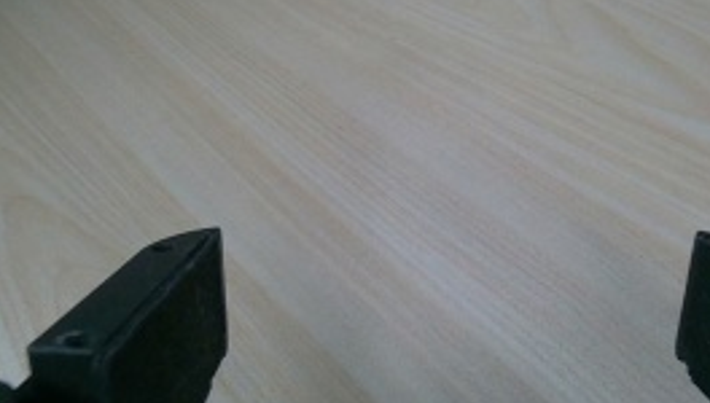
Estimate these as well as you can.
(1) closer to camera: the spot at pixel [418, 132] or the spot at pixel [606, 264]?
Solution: spot at pixel [606, 264]
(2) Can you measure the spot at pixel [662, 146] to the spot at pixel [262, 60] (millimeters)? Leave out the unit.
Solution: 136
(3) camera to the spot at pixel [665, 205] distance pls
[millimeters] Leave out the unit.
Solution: 153
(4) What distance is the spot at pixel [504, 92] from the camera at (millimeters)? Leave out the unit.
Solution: 186
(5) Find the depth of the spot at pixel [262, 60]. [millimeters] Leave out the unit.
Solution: 212
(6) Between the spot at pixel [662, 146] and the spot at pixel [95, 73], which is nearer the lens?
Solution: spot at pixel [662, 146]
